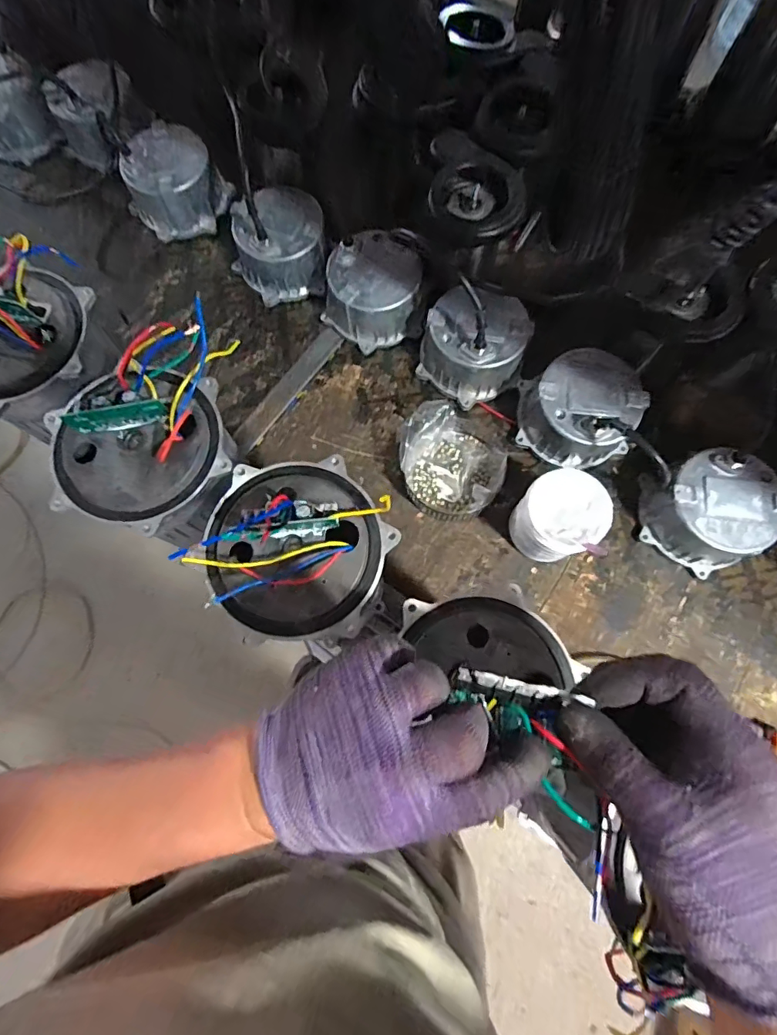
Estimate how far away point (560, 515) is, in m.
0.548
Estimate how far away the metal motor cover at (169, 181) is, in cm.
75.4
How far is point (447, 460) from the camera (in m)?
0.600
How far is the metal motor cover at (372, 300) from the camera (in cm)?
69.2
